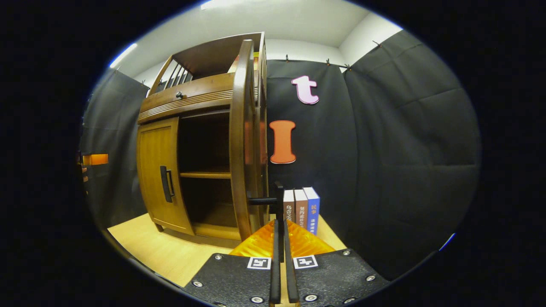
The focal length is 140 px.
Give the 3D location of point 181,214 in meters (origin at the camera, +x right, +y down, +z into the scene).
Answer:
(-0.362, 0.253, 0.393)

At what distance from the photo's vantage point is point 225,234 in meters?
0.46

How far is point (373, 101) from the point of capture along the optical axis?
0.69 meters

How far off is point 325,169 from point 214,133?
0.78 m

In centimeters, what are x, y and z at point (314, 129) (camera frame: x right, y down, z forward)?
(28.0, -21.6, 91.0)

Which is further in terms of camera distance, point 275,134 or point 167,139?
point 275,134

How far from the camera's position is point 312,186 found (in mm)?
915

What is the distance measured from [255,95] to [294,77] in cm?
77.5

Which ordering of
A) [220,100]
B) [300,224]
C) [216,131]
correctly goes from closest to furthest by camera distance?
1. [220,100]
2. [300,224]
3. [216,131]

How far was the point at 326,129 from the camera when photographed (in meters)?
0.91

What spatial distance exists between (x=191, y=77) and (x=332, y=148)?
1.29 metres

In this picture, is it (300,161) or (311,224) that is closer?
(311,224)

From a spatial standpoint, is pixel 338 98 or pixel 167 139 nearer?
pixel 167 139

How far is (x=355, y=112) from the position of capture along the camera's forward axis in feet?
2.91

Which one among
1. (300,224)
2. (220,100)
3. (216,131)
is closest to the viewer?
(220,100)

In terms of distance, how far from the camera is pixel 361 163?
859mm

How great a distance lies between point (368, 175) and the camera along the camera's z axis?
78.6cm

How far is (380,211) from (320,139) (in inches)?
27.98

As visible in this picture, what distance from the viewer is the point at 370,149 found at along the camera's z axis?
77.9 centimetres

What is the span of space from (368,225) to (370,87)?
1.13 m

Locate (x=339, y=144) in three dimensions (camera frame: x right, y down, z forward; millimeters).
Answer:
(463, -100, 897)

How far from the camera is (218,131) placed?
781mm

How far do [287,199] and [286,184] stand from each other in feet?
1.53
